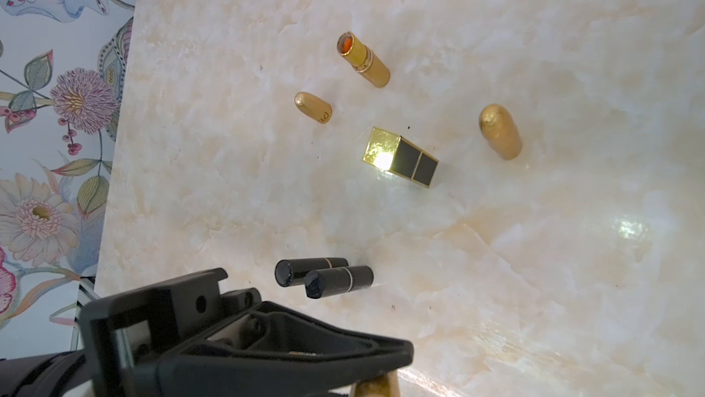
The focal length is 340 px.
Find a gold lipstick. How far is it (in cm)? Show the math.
Pixel: (360, 57)
Edges: (340, 37), (387, 83)
Apparent span = sqrt((387 - 340)**2 + (83 - 37)**2) = 66 px
True span ~ 5.6 cm
Distance from the camera = focal length * true span / apparent span = 340 * 5.6 / 66 = 28.8 cm
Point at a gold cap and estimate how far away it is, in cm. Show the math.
Pixel: (316, 108)
Edges: (294, 96), (330, 116)
Apparent span = sqrt((330 - 294)**2 + (116 - 96)**2) = 41 px
True span ~ 3.8 cm
Distance from the camera = focal length * true span / apparent span = 340 * 3.8 / 41 = 31.5 cm
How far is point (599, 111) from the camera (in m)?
0.23
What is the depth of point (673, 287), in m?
0.21
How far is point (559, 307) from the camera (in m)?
0.24
